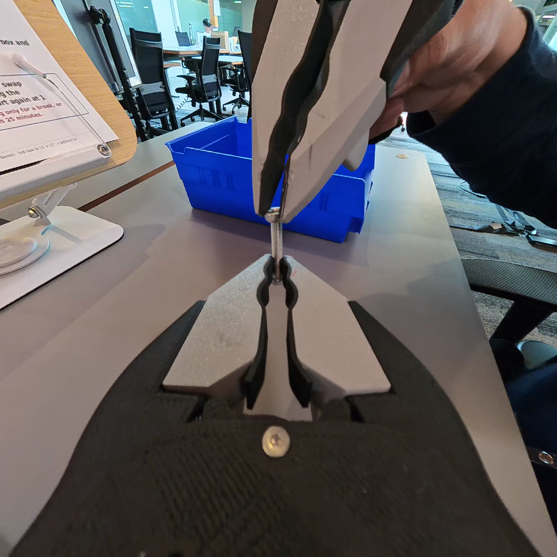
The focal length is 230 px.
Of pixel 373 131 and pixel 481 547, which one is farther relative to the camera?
pixel 373 131

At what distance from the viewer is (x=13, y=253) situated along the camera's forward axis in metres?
0.287

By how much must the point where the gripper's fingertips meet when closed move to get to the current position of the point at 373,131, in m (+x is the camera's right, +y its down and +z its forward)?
(0.071, -0.094, 0.019)

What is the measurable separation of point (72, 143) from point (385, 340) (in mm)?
336

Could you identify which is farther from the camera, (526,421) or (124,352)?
(526,421)

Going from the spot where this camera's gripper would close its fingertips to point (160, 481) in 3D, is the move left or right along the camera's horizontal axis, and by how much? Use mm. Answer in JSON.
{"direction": "left", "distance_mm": 22}

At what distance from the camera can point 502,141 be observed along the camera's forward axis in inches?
7.52

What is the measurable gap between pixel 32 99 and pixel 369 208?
1.505ft

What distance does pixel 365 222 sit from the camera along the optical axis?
400 millimetres

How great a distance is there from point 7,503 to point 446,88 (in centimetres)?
39.1

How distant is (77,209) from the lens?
1.251 ft

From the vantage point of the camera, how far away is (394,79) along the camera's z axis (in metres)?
0.094

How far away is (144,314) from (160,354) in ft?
0.674

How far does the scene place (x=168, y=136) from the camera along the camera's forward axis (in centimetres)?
70.3

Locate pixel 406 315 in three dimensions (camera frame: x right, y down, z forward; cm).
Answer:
(14.4, 4.2, 26.2)

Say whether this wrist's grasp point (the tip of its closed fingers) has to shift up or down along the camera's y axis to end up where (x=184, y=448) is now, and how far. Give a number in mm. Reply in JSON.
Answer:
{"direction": "down", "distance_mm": 50}

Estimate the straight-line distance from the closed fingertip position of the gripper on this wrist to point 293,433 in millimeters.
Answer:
112

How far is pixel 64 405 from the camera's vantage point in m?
0.184

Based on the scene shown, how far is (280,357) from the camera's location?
8.68 inches

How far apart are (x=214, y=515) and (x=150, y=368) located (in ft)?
0.136

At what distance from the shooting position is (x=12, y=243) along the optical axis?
0.992 ft

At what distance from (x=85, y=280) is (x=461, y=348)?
422mm

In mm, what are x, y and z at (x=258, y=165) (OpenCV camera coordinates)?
(-10, -54, 111)

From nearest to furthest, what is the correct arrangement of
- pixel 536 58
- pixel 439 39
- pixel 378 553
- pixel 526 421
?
pixel 378 553 < pixel 439 39 < pixel 536 58 < pixel 526 421

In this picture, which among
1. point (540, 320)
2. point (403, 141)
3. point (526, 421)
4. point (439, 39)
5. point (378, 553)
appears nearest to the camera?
point (378, 553)

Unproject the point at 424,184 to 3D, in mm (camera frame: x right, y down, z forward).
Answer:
(328, -213, 526)

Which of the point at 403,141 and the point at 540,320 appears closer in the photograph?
the point at 540,320
